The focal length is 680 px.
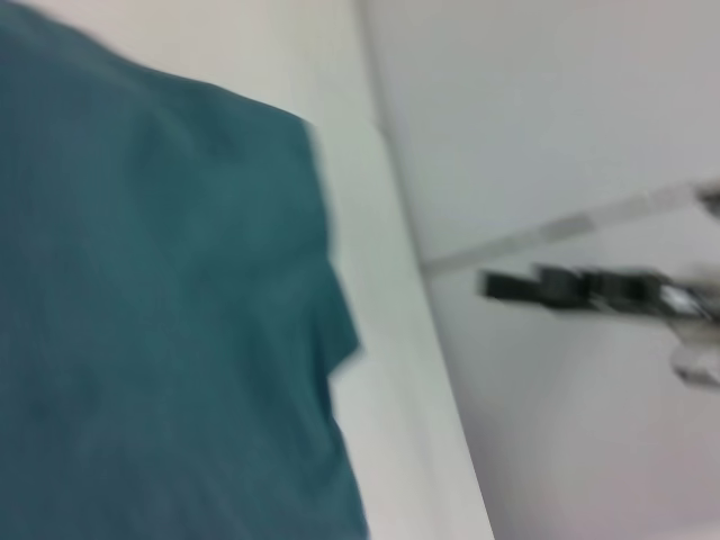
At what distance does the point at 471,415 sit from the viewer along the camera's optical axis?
785mm

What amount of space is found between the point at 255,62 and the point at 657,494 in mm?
579

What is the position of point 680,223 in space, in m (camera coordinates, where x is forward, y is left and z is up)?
(0.705, -0.334, 0.052)

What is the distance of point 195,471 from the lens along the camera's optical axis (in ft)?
0.92

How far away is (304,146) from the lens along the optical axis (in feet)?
1.58

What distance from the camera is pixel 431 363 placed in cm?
70.4

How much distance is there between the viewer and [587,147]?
0.75 m

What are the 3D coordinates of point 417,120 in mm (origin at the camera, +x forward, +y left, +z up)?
(831, -79, 186)

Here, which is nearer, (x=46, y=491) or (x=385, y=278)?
(x=46, y=491)

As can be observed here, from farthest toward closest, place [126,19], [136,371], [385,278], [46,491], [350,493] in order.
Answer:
[385,278] > [350,493] > [126,19] > [136,371] > [46,491]

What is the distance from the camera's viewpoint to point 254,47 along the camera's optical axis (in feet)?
1.54

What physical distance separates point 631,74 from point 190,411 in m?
0.64

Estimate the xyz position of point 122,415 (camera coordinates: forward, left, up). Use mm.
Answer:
(248, 83, -51)

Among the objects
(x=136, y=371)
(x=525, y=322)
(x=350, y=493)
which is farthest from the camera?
(x=525, y=322)

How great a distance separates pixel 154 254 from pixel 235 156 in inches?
4.49

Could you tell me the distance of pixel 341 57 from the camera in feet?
2.22

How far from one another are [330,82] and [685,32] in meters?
0.39

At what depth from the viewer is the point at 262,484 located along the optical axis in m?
0.33

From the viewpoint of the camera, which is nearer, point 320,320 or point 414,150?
point 320,320

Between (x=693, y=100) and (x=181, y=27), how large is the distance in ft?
1.83

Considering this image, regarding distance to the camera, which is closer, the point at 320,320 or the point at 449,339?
the point at 320,320

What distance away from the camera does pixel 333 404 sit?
1.369ft

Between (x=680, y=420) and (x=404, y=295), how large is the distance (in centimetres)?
30.7
